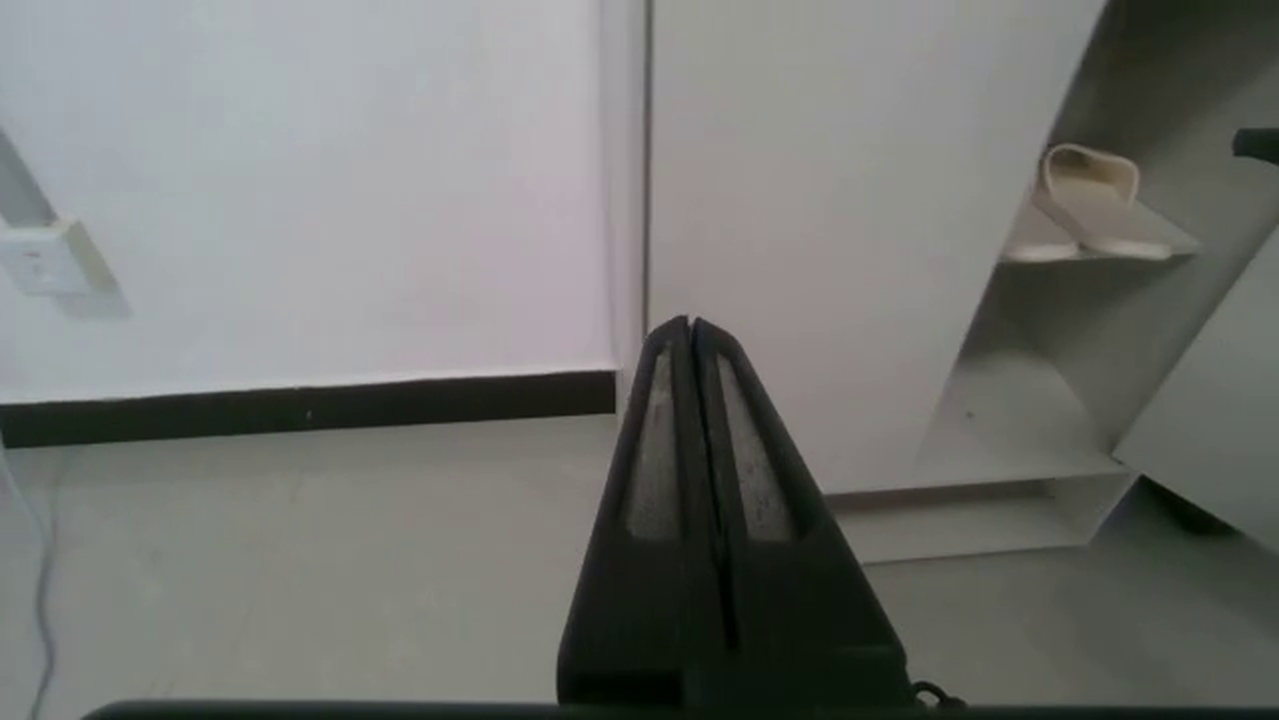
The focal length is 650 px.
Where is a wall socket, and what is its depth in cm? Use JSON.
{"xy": [50, 259], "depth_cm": 58.4}
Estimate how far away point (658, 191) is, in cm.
35.4
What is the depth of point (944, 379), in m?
0.47
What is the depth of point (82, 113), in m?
0.54
